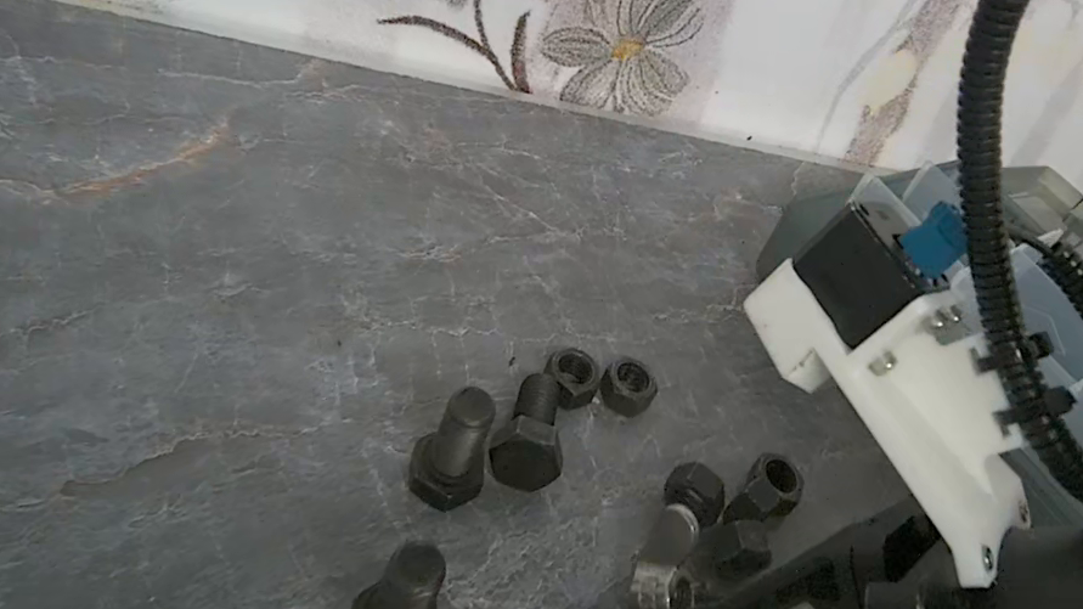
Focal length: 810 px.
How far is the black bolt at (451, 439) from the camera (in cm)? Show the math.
Physical size ≈ 4.1 cm
Endpoints: (439, 508), (461, 389)
Apparent size = √((461 − 439)² + (508 − 389)²) = 121 px
Distance from the camera = focal length × physical size / apparent size = 810 × 4.1 / 121 = 27.4 cm
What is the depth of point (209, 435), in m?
0.265
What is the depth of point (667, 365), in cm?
37.1
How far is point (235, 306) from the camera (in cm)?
30.2
